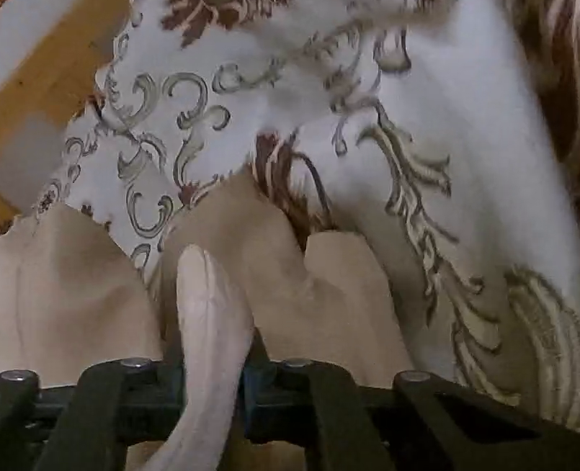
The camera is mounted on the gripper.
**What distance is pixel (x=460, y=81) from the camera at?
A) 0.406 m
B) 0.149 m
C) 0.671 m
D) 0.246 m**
B

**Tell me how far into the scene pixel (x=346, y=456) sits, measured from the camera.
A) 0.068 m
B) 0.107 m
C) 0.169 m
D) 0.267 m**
A

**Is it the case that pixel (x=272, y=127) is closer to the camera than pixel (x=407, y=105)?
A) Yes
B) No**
B

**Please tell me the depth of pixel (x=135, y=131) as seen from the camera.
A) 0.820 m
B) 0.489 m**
B

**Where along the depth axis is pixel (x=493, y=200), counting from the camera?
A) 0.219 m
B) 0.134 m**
B

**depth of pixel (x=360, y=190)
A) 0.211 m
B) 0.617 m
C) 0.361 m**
A

